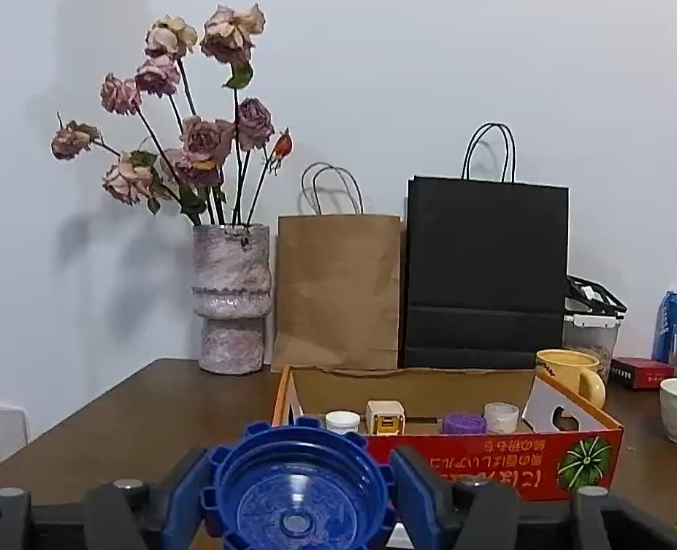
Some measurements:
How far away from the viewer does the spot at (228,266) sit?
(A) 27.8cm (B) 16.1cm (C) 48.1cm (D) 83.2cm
(D) 83.2cm
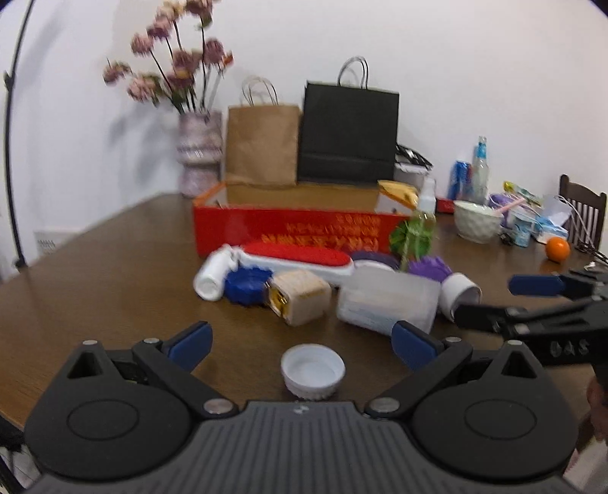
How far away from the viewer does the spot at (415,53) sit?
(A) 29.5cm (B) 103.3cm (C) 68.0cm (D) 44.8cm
(C) 68.0cm
